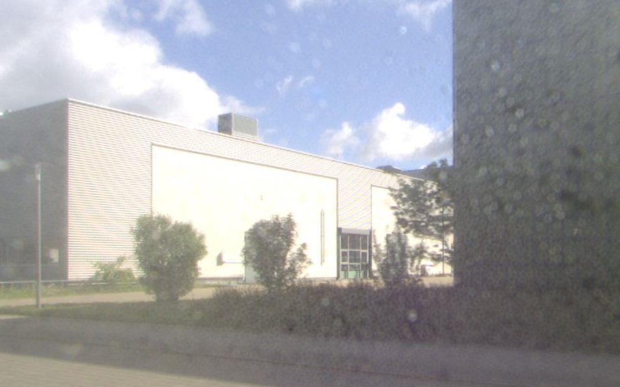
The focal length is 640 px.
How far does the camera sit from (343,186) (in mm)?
47772

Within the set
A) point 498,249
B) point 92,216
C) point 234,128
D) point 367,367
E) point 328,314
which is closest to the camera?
point 367,367

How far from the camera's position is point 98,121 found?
107 feet

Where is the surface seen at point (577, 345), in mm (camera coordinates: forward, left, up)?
(9064, -4046, -2209)

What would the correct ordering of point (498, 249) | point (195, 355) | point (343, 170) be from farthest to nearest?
point (343, 170) → point (498, 249) → point (195, 355)

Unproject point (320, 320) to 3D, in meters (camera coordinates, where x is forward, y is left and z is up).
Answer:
(12.28, -0.21, -2.39)

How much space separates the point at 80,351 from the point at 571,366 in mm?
7739

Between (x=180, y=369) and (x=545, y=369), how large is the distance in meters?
4.80

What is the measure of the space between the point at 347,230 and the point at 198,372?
39483mm

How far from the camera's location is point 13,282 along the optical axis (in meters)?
28.7

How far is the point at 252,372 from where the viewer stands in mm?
8337

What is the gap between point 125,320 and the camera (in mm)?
15843

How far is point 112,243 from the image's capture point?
32.7 m

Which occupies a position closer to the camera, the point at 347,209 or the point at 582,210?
the point at 582,210

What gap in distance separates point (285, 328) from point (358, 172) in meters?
37.0

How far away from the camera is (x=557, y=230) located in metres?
16.3

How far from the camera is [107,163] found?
3280cm

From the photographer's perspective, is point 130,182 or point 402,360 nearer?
point 402,360

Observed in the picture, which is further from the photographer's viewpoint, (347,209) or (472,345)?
(347,209)

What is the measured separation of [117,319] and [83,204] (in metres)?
16.9

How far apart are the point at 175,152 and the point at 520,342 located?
28.6 metres

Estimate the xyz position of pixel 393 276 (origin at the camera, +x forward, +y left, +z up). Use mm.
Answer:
(15652, -2078, -2007)

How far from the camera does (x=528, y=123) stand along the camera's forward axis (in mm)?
17174
